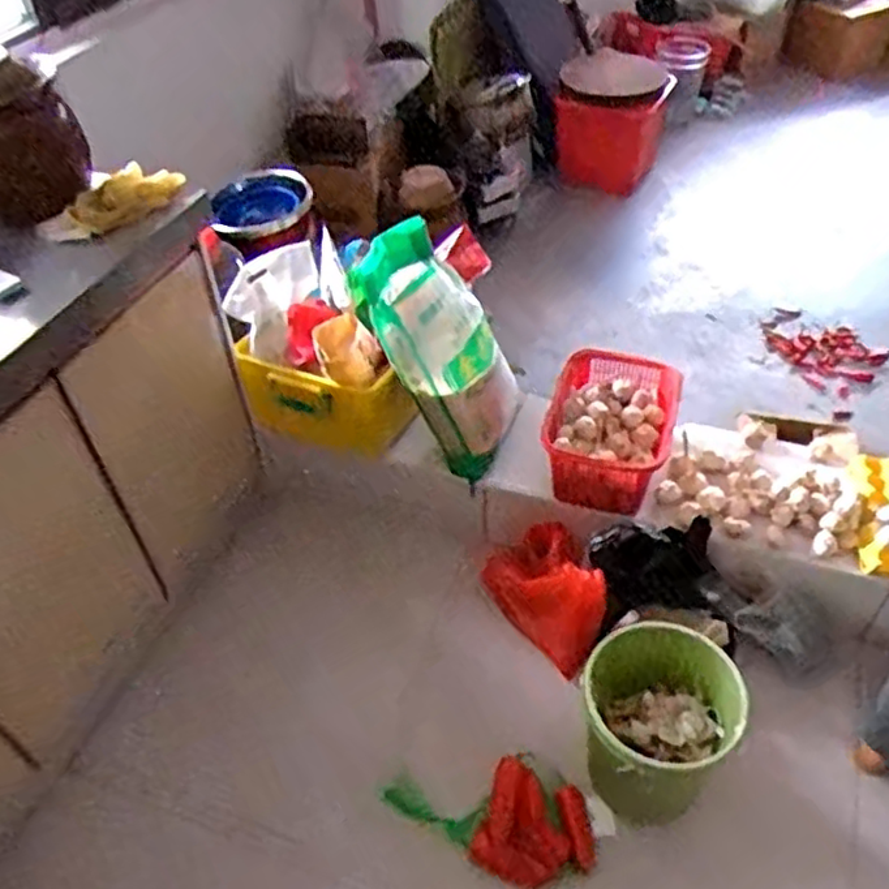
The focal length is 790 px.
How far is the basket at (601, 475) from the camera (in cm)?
160.3
